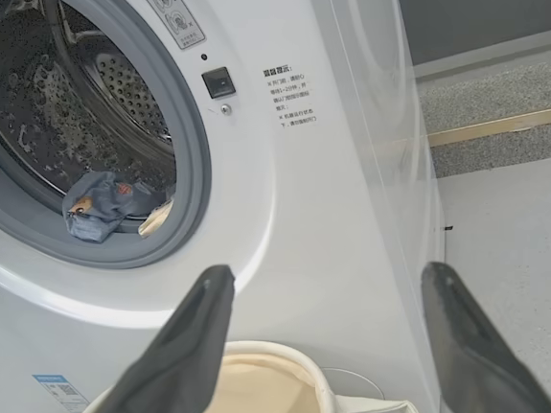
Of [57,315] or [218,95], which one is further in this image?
[57,315]

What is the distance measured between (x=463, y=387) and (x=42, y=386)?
34.10 inches

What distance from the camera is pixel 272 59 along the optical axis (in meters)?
0.373

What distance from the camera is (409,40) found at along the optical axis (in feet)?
4.480

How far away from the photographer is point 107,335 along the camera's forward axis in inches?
25.51

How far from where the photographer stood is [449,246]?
2.962 feet

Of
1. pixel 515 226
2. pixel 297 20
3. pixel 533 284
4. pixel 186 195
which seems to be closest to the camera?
pixel 297 20

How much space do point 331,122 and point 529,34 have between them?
46.84 inches

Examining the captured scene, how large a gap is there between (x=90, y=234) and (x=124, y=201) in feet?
0.216

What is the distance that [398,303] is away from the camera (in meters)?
0.470

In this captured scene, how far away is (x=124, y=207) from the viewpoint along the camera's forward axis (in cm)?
66.2

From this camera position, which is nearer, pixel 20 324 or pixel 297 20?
pixel 297 20

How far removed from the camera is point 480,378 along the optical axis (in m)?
0.075

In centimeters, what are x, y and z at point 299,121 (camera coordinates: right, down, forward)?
(2.0, -6.9, 39.2)

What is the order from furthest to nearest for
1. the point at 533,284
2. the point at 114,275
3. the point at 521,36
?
the point at 521,36
the point at 533,284
the point at 114,275

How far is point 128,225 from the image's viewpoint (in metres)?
0.653

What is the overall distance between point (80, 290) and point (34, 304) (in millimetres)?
70

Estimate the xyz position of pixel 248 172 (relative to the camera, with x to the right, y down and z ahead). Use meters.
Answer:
(-0.025, -0.031, 0.459)

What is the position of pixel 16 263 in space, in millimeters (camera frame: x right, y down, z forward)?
(-337, 77, 651)

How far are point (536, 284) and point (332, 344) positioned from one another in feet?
1.396

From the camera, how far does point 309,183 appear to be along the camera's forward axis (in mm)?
421

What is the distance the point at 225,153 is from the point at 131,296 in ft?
0.878

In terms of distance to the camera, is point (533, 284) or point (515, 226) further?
point (515, 226)
